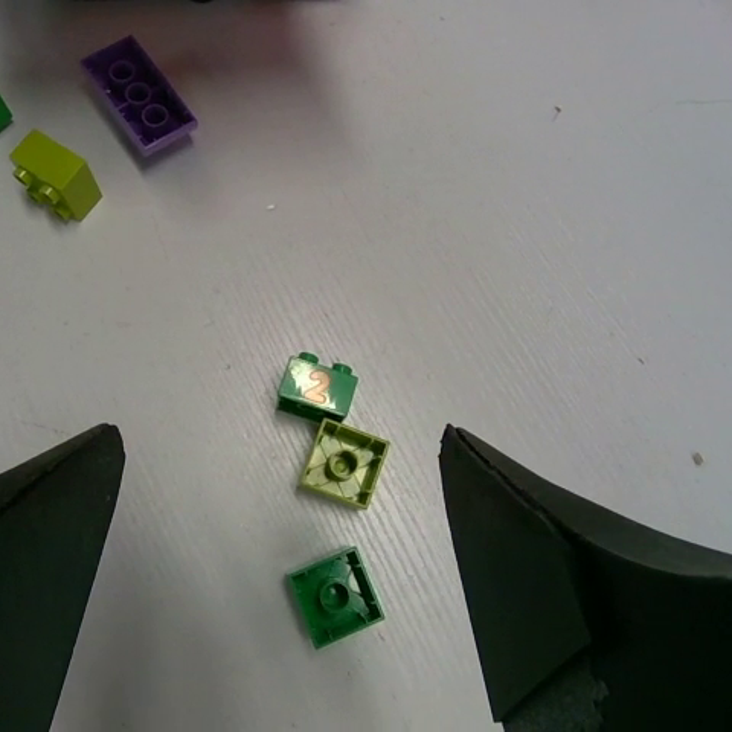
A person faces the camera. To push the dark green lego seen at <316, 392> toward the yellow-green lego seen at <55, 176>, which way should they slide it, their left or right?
Right
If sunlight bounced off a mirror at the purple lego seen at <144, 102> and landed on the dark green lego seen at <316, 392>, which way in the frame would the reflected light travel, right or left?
Right
